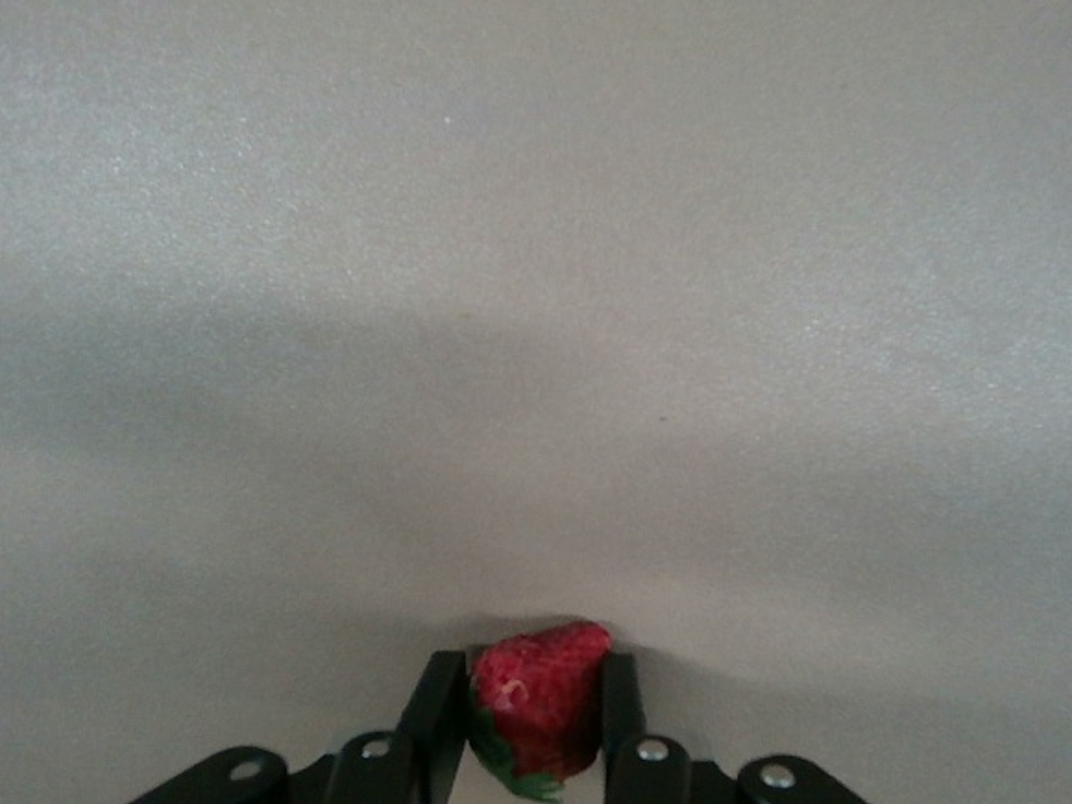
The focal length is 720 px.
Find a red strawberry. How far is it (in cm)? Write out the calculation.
Position in the image: (536, 682)
Endpoints: (526, 795), (544, 633)
Size in pixels = √((544 - 526)² + (795 - 633)²) = 163 px
Real size ≈ 3.1 cm
Distance = focal length · real size / size in pixels = 720 · 3.1 / 163 = 13.7 cm
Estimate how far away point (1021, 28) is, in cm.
14.1
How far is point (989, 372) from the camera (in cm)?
15.0
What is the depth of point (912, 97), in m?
0.143
